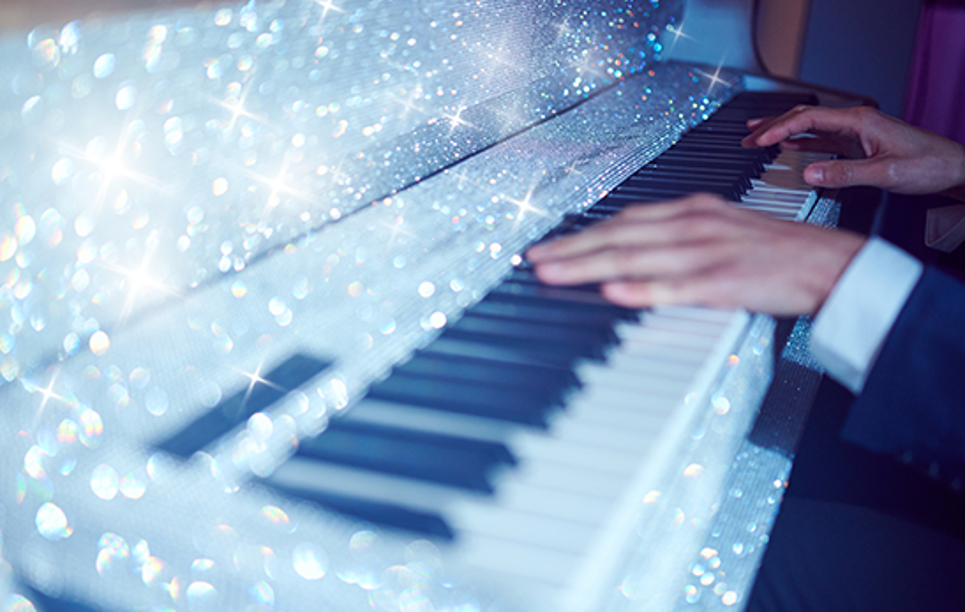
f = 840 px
Q1. Find the depth of the white shirt cuff near (863,311).
[a] 54.4 inches
[b] 37.3 inches
[c] 25.6 inches
[d] 17.5 inches
A1. [d] 17.5 inches

Q2. How far from the camera would you say the black piano key near (410,454) is?
[a] 20.0 inches
[b] 13.6 inches
A2. [b] 13.6 inches

Q3. From the viewpoint of this shot, is pixel (593,489) under 6 inches away?
[a] No
[b] Yes
A3. [a] No

Q4. What's the depth to pixel (466,67)?
[a] 15.3 inches
[b] 24.3 inches
A4. [b] 24.3 inches

Q5. What distance separates pixel (216,277) from the camera?
[a] 5.8 inches
[b] 11.7 inches
[c] 16.6 inches
[d] 8.2 inches
A5. [c] 16.6 inches

Q6. Check whether the distance from the camera to pixel (69,171) is below 26 inches.
[a] No
[b] Yes
A6. [b] Yes

